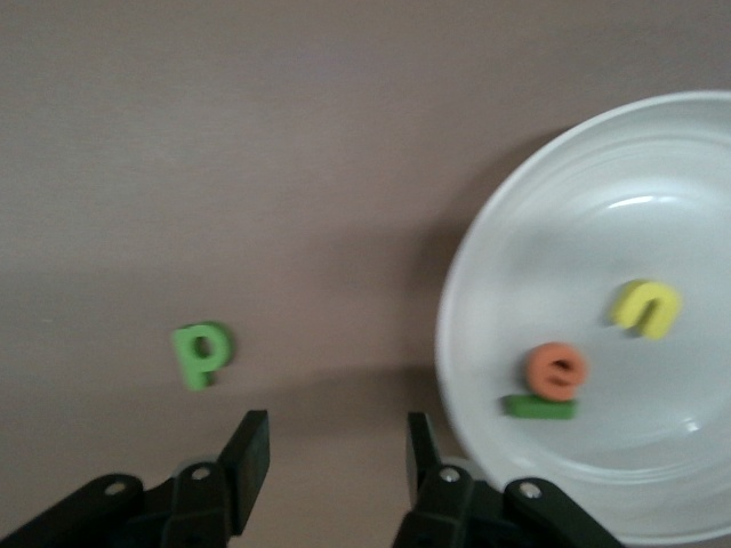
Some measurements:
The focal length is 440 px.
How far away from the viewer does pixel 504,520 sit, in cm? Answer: The depth is 10.5 centimetres.
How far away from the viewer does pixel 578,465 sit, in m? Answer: I'd say 0.217 metres.
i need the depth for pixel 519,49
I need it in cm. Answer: The depth is 19.1 centimetres.
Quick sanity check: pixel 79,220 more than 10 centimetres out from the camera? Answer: yes
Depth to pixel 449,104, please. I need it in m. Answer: I'd say 0.196 metres.
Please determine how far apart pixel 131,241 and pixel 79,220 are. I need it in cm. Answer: That's roughly 2.7 centimetres.
